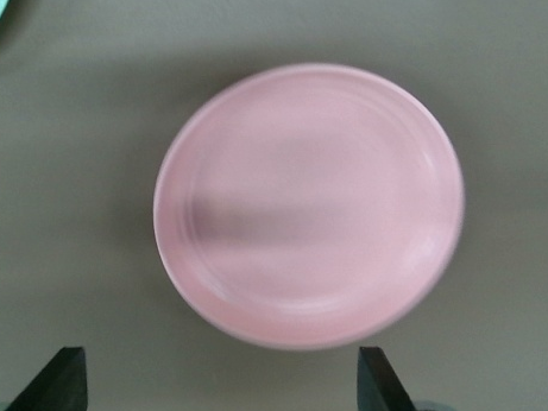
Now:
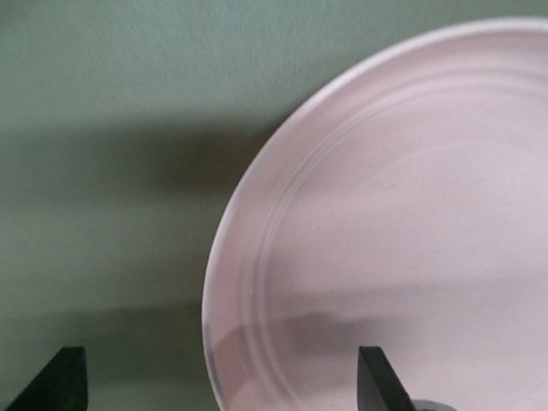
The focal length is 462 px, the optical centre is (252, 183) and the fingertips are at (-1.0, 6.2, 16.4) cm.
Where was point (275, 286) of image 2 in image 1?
[200, 187]
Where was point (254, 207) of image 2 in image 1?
[193, 144]
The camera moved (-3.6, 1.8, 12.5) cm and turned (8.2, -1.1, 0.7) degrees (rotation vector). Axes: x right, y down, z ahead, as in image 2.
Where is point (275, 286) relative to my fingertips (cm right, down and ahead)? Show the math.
In image 1: (200, 187)
Lens distortion: small
Corrected for the turn = (200, 187) rotated by (-8.2, 1.1, -0.7) degrees = (209, 254)
Parallax in x = 209 − 275 = -66 px
Pixels from centre = 209 − 252 = -43 px
Depth = (focal length × move right − pixels from centre × move ahead) ÷ parallax = (462 × (-3.6) − (-43) × 12.5) ÷ (-66) = (-1663.2 − (-537.5)) ÷ (-66) = -1125.7 ÷ (-66) = 17.1 cm
Right of the camera = (x − centre x) × depth ÷ focal length = (275 − 252) × 17.1 ÷ 462 = 0.9 cm
Down from the camera = (y − centre y) × depth ÷ focal length = (286 − 183) × 17.1 ÷ 462 = 3.8 cm
From the fingertips = (right, down, depth) − fingertips = (0.9, 3.8, 17.1) − (-1.0, 6.2, 16.4) = (1.9, -2.4, 0.7) cm
Between the fingers? no
